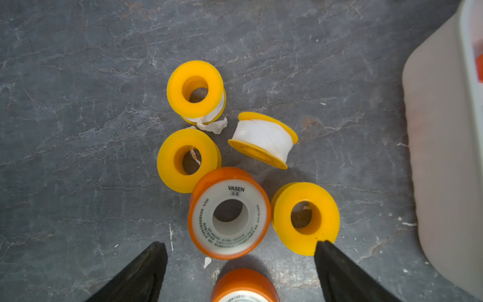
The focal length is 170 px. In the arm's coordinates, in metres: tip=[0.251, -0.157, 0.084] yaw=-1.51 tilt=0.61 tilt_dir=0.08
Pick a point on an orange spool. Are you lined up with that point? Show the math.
Orange spool: pixel (244, 285)
Where the gripper would land if lowered straight down: (241, 222)
Error right in the image ~ 0.003 m
Error up in the image ~ -0.050 m
Image right, in the arm's axes = (cos(yaw), sin(yaw)) = (cos(-1.51), sin(-1.51)) = (0.061, -0.998)
Image up, in the arm's axes = (-sin(yaw), cos(yaw)) = (0.998, 0.061)
Move = error right * image right + error up * image up = 0.003 * (0.061, -0.998) + (-0.050) * (0.998, 0.061) = (-0.050, -0.006) m
New position = tip + move = (0.251, -0.157) + (-0.050, -0.006) = (0.201, -0.163) m
Distance to move = sqrt((-0.050)**2 + (-0.006)**2) = 0.050 m
Lined up (within 0.02 m)? 0.050 >= 0.02, so no
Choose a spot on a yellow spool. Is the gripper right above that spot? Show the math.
Yellow spool: pixel (185, 140)
Where the gripper would land if lowered straight down: (241, 222)
Error right in the image ~ -0.053 m
Error up in the image ~ 0.071 m
Image right, in the arm's axes = (cos(yaw), sin(yaw)) = (cos(-1.51), sin(-1.51)) = (0.061, -0.998)
Image up, in the arm's axes = (-sin(yaw), cos(yaw)) = (0.998, 0.061)
Move = error right * image right + error up * image up = -0.053 * (0.061, -0.998) + 0.071 * (0.998, 0.061) = (0.068, 0.057) m
New position = tip + move = (0.251, -0.157) + (0.068, 0.057) = (0.319, -0.100) m
Distance to move = sqrt(0.068**2 + 0.057**2) = 0.089 m
Lined up (within 0.02 m)? 0.089 >= 0.02, so no
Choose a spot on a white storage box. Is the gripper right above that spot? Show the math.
White storage box: pixel (440, 78)
Where the gripper would land if lowered straight down: (241, 222)
Error right in the image ~ 0.167 m
Error up in the image ~ 0.112 m
Image right, in the arm's axes = (cos(yaw), sin(yaw)) = (cos(-1.51), sin(-1.51)) = (0.061, -0.998)
Image up, in the arm's axes = (-sin(yaw), cos(yaw)) = (0.998, 0.061)
Move = error right * image right + error up * image up = 0.167 * (0.061, -0.998) + 0.112 * (0.998, 0.061) = (0.122, -0.160) m
New position = tip + move = (0.251, -0.157) + (0.122, -0.160) = (0.373, -0.317) m
Distance to move = sqrt(0.122**2 + (-0.160)**2) = 0.201 m
Lined up (within 0.02 m)? 0.201 >= 0.02, so no
